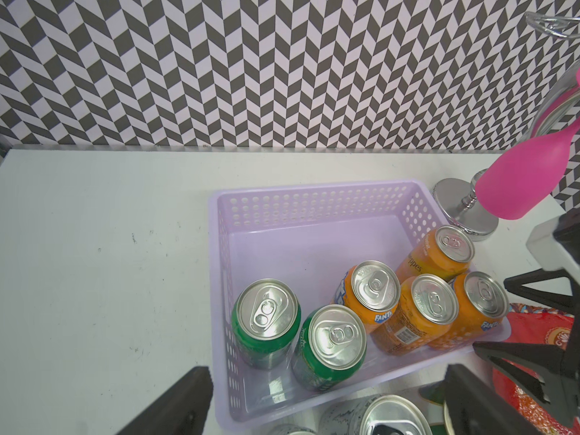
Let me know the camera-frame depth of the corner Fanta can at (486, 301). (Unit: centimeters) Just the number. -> 24.9
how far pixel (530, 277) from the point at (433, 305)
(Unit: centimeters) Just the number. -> 12.2
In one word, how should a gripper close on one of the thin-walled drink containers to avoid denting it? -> Gently
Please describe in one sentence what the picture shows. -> The picture shows a pale lilac basket holding green and orange drink cans on a white table, with dark gripper fingers at the lower edge, further cans in the foreground, a bright pink object on the right and a black, white and grey patterned backdrop.
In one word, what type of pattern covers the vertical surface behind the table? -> Geometric
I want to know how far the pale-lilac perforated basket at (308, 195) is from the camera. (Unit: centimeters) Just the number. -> 37.8
